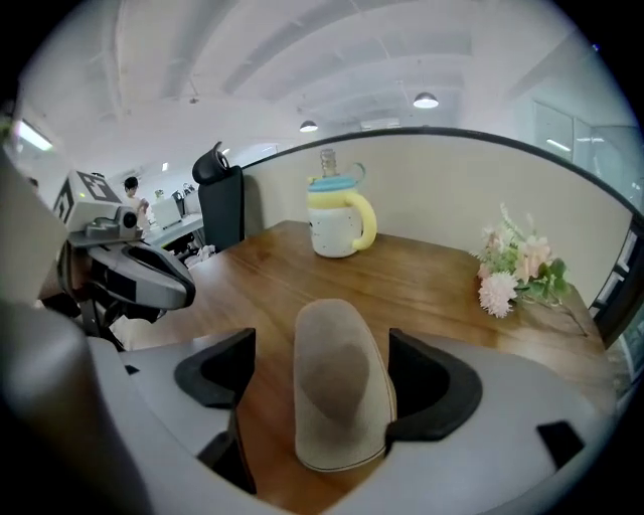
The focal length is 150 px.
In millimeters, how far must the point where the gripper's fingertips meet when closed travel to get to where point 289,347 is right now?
94

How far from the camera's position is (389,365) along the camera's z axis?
71mm

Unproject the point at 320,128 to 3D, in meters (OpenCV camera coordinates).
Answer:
(-0.021, -4.416, 4.395)

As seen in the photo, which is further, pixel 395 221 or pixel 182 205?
pixel 182 205

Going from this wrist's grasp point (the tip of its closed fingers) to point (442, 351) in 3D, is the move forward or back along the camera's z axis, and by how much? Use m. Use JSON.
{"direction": "back", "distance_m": 0.064}

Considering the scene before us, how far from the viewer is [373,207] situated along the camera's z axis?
396 mm

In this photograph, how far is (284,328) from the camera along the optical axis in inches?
7.66

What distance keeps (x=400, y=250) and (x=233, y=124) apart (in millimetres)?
5279

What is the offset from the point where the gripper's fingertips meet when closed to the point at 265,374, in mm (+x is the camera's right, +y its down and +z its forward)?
(-57, 84, 34)

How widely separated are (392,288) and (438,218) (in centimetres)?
22.8

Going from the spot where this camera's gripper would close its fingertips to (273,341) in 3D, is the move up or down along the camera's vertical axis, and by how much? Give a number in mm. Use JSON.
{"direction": "down", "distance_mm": 61}

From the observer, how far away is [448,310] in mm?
174

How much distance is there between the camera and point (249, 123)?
3.335m

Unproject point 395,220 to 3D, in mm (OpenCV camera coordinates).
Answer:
(198, -90, 373)

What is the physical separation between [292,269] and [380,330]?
209 millimetres

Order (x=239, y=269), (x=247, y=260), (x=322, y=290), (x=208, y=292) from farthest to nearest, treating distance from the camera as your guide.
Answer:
(x=247, y=260), (x=239, y=269), (x=208, y=292), (x=322, y=290)

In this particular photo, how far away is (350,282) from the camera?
0.260 metres

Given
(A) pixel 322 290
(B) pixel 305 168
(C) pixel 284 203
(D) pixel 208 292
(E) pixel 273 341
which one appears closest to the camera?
(E) pixel 273 341

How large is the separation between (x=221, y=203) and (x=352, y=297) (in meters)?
0.772

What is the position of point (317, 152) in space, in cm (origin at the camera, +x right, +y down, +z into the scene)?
(-1.1, -31.9, 42.1)

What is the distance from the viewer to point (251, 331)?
7.4cm

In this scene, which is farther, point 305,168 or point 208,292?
point 305,168

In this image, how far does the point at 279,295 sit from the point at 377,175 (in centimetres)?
36.7

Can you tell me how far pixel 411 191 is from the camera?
323mm

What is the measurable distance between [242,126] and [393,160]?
515.6 cm

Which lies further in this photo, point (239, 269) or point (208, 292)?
point (239, 269)

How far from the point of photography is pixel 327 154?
262 millimetres
